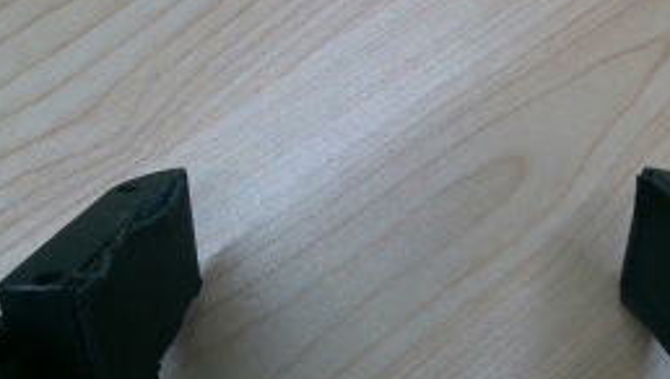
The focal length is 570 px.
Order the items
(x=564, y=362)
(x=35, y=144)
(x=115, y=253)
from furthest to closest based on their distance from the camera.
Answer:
(x=35, y=144)
(x=564, y=362)
(x=115, y=253)

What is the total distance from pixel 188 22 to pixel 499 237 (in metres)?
0.09

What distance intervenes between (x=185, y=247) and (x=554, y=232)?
6.7 centimetres

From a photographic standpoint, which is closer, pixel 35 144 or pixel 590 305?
pixel 590 305

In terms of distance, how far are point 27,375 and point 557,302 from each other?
83 mm

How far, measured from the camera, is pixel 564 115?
0.382 feet

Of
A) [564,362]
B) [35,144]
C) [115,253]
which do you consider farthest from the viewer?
[35,144]

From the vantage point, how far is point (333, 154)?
11.6cm

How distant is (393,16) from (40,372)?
0.10 meters

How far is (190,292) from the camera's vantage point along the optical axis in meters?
0.10

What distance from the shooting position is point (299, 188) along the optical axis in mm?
113

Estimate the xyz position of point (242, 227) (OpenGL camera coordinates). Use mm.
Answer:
(-17, -7, -110)

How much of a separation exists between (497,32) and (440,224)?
5.0 cm

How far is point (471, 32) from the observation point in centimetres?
12.8

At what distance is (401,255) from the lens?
0.344 ft

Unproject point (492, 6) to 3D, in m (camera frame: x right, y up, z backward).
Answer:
(0.037, 0.042, -0.131)

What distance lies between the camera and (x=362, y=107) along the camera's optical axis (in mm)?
120

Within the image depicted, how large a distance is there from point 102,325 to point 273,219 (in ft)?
0.15

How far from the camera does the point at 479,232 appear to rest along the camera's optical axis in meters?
0.11

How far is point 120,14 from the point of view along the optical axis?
0.443ft

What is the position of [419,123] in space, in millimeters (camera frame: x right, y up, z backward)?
(18, 14, -118)

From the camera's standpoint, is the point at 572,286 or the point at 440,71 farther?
the point at 440,71

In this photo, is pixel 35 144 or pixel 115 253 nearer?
pixel 115 253
